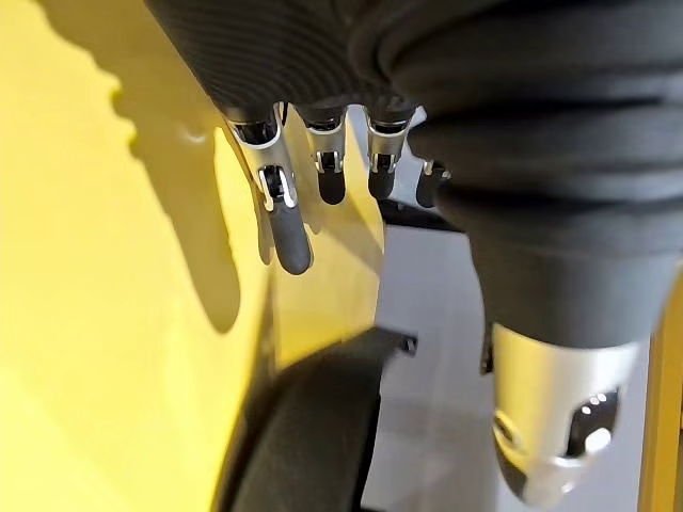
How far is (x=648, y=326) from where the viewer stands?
0.183ft

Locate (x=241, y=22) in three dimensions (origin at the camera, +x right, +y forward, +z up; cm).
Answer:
(-1.9, 6.1, 4.6)

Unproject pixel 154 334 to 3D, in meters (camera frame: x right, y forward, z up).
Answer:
(-0.062, 0.107, -0.019)

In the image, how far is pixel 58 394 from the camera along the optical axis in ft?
0.268

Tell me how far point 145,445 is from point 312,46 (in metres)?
0.124

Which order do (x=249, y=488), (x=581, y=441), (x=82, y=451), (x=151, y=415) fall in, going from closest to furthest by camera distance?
(x=581, y=441)
(x=82, y=451)
(x=151, y=415)
(x=249, y=488)

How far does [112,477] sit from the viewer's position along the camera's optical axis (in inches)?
3.88

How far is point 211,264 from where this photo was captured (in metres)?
0.130

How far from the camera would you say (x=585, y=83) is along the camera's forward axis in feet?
0.137

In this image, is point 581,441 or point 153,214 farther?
point 153,214

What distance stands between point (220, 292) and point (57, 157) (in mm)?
71

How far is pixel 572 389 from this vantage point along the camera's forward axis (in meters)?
0.061

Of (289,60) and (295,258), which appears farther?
(295,258)

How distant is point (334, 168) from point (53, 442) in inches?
5.93

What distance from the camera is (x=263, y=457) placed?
0.149 meters

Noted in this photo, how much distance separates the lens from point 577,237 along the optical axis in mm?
48

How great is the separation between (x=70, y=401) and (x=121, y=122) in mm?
74

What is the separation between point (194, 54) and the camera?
0.235 feet

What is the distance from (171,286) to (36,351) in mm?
40

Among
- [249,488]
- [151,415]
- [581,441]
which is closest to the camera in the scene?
[581,441]

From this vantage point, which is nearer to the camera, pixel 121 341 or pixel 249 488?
pixel 121 341

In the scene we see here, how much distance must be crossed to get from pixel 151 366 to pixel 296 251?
0.073m

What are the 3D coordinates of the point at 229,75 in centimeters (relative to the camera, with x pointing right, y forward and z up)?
(-2.7, 7.6, 4.6)
